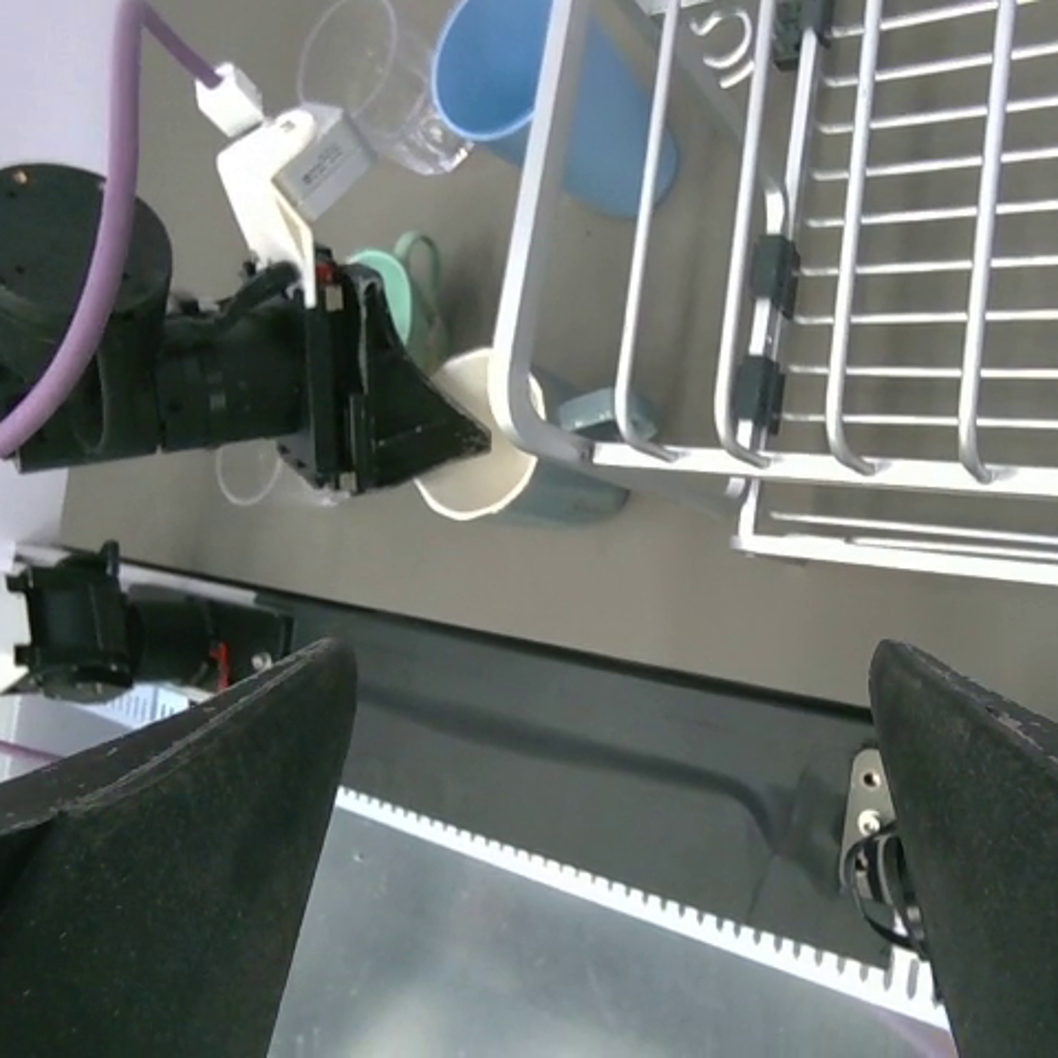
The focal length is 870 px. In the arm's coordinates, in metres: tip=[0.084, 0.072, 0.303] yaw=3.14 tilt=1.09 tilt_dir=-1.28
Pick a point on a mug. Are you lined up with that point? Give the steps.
Mug: at (512, 486)
Spot straight below the gripper: (926, 658)
Error right in the image ~ -0.184 m
Error up in the image ~ 0.087 m
Image right, in the arm's axes = (cos(yaw), sin(yaw)) = (cos(3.14), sin(3.14)) = (-1.000, 0.002)
Image up, in the arm's axes = (-sin(yaw), cos(yaw)) = (-0.002, -1.000)
Move = error right * image right + error up * image up = -0.184 * (-1.000, 0.002) + 0.087 * (-0.002, -1.000) = (0.184, -0.087) m
New position = tip + move = (0.084, 0.072) + (0.184, -0.087) = (0.268, -0.015) m
Distance to move = sqrt(0.184**2 + (-0.087)**2) = 0.204 m
Lined up (within 0.02 m)? 0.204 >= 0.02, so no
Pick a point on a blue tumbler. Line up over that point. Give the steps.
Blue tumbler: at (488, 60)
Spot straight below the gripper: (926, 658)
Error right in the image ~ -0.184 m
Error up in the image ~ 0.306 m
Image right, in the arm's axes = (cos(yaw), sin(yaw)) = (cos(3.14), sin(3.14)) = (-1.000, 0.002)
Image up, in the arm's axes = (-sin(yaw), cos(yaw)) = (-0.002, -1.000)
Move = error right * image right + error up * image up = -0.184 * (-1.000, 0.002) + 0.306 * (-0.002, -1.000) = (0.183, -0.306) m
New position = tip + move = (0.084, 0.072) + (0.183, -0.306) = (0.267, -0.234) m
Distance to move = sqrt(0.183**2 + (-0.306)**2) = 0.357 m
Lined up already (within 0.02 m)? 0.357 >= 0.02, so no
